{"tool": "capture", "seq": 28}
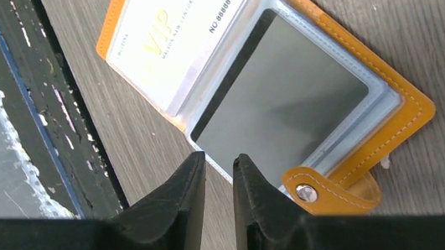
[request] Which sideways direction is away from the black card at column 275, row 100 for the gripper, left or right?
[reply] left
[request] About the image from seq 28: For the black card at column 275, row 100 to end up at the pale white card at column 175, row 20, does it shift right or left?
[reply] left
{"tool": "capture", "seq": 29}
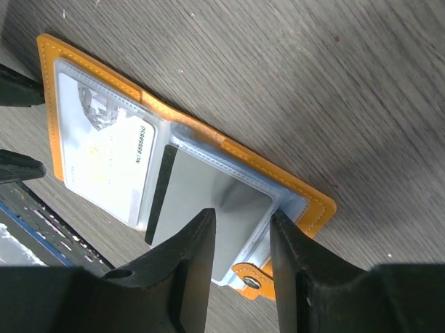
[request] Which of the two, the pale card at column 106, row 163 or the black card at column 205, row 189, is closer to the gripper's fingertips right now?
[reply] the black card
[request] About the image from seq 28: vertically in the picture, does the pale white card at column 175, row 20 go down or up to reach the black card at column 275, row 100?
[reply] down
